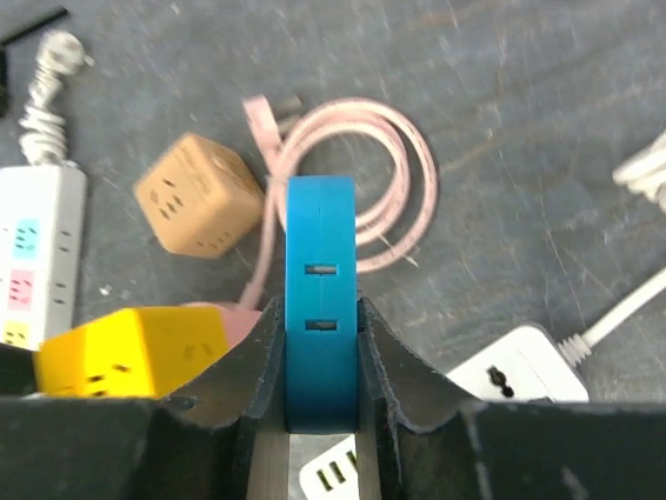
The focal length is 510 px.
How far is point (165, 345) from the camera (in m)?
0.205
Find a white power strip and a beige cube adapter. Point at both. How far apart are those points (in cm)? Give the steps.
White power strip: pixel (39, 198), depth ~ 40.5 cm
Beige cube adapter: pixel (198, 192), depth ~ 30.5 cm
Difference across the image ~ 15.4 cm
Depth difference = 40.5 - 30.5 = 10.0 cm
Distance = sqrt(difference across the image**2 + depth difference**2) = sqrt(15.4**2 + 10.0**2) = 18.4 cm
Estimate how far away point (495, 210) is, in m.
0.288
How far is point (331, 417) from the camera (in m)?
0.116
